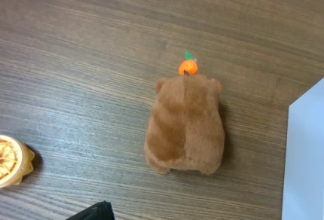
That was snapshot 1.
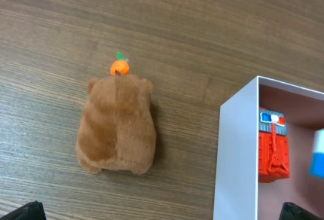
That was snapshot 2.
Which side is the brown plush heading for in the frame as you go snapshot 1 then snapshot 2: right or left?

left

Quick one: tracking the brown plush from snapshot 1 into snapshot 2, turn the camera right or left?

left

